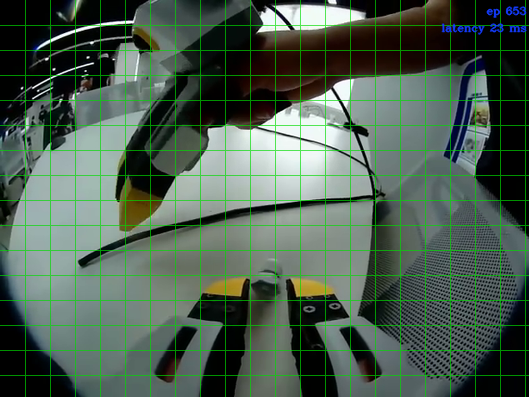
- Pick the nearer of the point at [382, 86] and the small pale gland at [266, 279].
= small pale gland at [266, 279]
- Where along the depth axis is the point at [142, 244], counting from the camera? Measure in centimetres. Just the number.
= 13.6
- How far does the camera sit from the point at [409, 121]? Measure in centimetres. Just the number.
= 157.0
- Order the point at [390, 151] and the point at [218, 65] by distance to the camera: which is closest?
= point at [218, 65]
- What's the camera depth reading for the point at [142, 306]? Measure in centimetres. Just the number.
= 9.0
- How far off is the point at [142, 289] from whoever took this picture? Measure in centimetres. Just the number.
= 10.1
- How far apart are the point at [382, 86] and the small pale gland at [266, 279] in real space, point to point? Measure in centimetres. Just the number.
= 262.8
